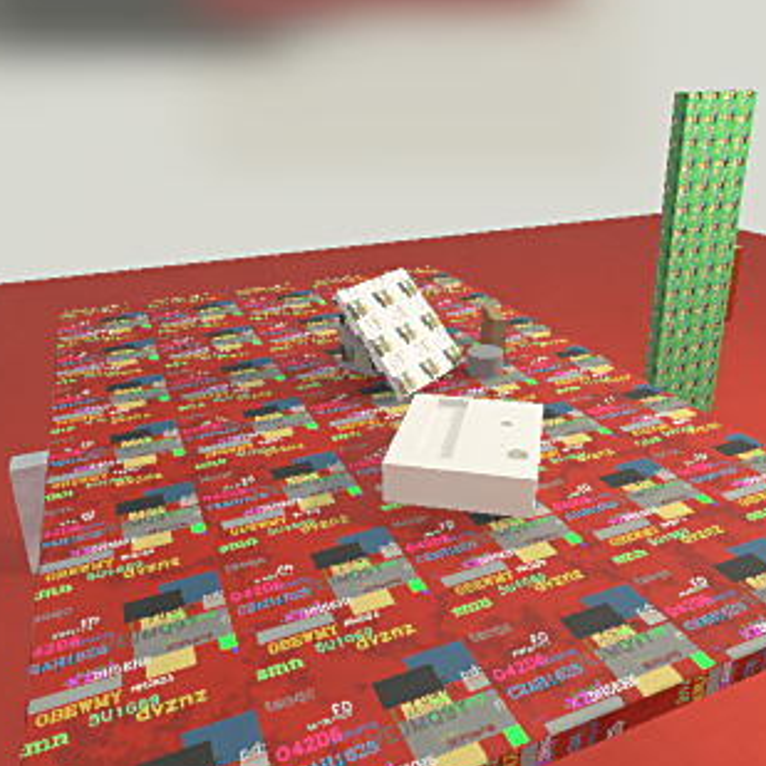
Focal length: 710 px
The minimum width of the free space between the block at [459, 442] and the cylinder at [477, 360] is 167 mm.
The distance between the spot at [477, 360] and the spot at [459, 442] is 283 mm.
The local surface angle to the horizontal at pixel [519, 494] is 90 deg.
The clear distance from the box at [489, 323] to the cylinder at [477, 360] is 43 mm.
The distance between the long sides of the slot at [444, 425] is 38 mm.
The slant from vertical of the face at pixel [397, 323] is 42 deg.
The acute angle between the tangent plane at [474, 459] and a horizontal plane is 1 deg.
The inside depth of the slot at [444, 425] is 10 mm.
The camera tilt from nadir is 66 deg.
